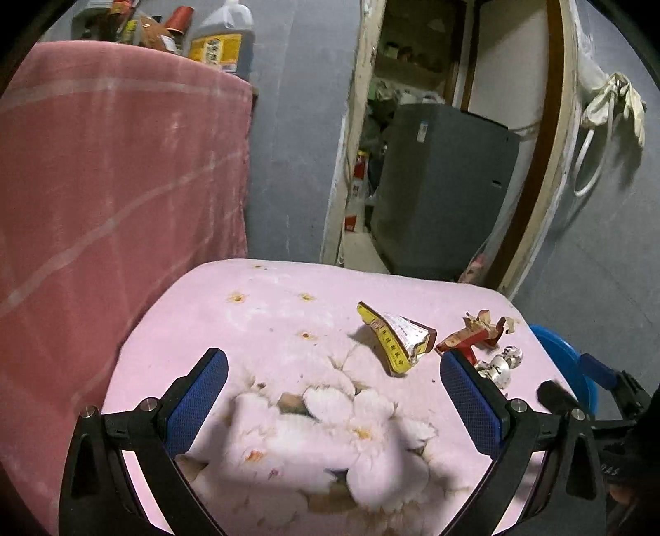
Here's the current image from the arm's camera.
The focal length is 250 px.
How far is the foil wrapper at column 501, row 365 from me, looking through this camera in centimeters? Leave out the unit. 17.7
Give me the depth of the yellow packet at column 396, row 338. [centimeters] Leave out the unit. 18.7
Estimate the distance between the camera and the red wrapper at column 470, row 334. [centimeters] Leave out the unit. 19.4
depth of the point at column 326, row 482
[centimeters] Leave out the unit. 11.2
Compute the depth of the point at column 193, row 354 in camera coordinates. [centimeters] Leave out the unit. 16.9
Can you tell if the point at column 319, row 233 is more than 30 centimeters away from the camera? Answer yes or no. yes
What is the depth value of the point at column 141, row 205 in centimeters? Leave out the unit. 17.4
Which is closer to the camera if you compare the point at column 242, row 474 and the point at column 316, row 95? point at column 242, row 474
